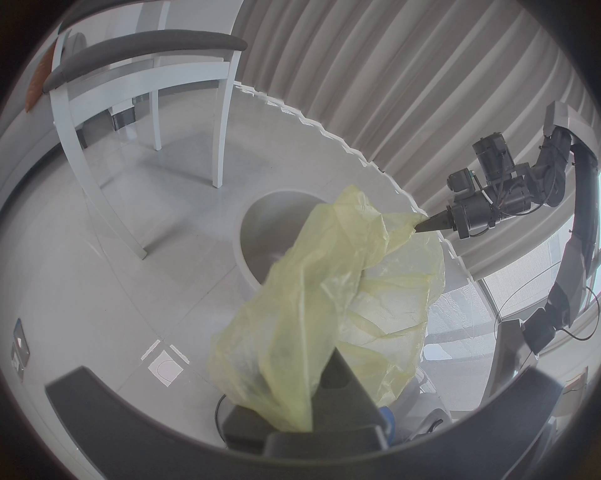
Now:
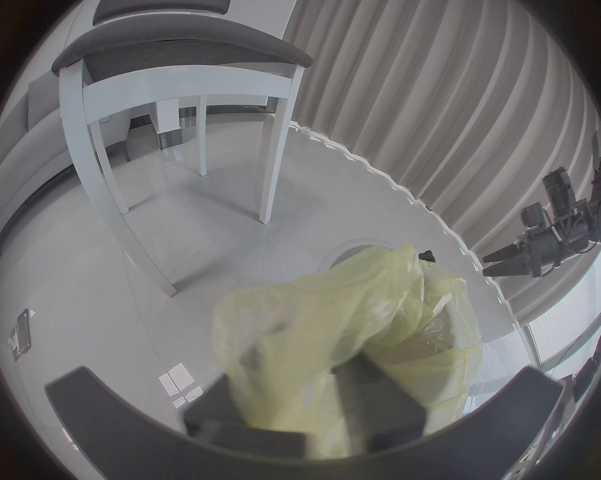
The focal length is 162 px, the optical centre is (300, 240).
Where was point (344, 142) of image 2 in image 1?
[300, 107]
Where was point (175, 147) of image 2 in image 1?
[128, 126]
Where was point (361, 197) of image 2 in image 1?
[311, 159]
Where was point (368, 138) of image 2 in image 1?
[322, 104]
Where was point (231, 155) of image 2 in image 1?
[184, 128]
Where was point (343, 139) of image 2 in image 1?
[299, 104]
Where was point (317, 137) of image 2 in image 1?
[274, 102]
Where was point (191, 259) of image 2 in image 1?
[156, 226]
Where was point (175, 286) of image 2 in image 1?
[145, 249]
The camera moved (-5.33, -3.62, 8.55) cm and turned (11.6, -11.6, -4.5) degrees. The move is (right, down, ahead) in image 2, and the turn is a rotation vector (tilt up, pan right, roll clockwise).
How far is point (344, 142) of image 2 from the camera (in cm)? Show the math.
Match in image 1: (300, 107)
Lens distortion: too large to triangulate
Depth ≈ 128.1 cm
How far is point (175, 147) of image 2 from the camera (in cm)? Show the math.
Match in image 1: (128, 126)
Lens distortion: too large to triangulate
Depth ≈ 68.0 cm
